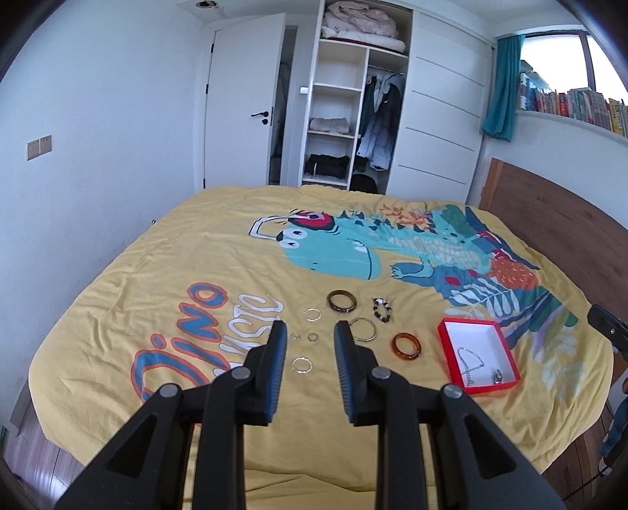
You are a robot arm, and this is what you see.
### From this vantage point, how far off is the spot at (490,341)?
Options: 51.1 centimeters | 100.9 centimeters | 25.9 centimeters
51.1 centimeters

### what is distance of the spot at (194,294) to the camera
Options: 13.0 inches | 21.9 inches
21.9 inches

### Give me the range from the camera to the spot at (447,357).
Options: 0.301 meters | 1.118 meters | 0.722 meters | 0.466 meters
0.466 meters

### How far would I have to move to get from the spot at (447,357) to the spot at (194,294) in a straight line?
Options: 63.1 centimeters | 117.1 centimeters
63.1 centimeters

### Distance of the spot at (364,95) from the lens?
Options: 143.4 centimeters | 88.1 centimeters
143.4 centimeters

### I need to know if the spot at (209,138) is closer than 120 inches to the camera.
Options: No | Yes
Yes

